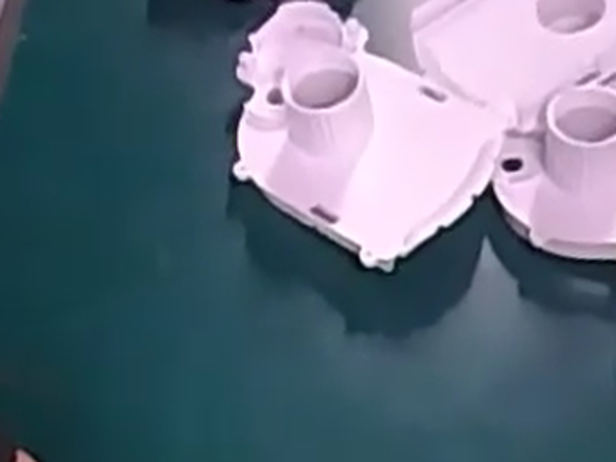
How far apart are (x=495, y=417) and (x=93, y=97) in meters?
0.184

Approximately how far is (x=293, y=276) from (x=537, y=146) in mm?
91

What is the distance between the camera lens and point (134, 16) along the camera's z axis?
49.7 centimetres

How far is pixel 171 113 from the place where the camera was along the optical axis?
0.467 metres

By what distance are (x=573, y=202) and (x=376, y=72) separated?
0.082 m

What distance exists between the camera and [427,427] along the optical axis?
40.0cm

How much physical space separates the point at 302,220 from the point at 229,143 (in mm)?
44

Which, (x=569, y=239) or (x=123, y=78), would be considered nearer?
(x=569, y=239)

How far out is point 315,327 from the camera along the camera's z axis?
1.379 feet

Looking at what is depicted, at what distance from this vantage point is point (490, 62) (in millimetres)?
459

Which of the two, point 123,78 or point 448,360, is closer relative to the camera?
point 448,360

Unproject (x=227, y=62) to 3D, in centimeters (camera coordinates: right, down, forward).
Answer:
(-2.8, -5.9, 47.4)

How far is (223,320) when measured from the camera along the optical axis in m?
0.425

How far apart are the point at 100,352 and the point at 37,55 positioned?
0.127 meters

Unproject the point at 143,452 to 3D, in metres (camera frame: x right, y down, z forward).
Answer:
(-0.048, 0.065, 0.400)

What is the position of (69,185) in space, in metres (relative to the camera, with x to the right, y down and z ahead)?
(-0.079, -0.015, 0.450)

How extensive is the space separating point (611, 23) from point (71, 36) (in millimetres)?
195

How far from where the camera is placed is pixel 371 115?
0.440 metres

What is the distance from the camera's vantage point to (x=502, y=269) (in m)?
0.428

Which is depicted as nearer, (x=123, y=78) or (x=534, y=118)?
(x=534, y=118)

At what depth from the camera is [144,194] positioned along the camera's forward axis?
448 mm
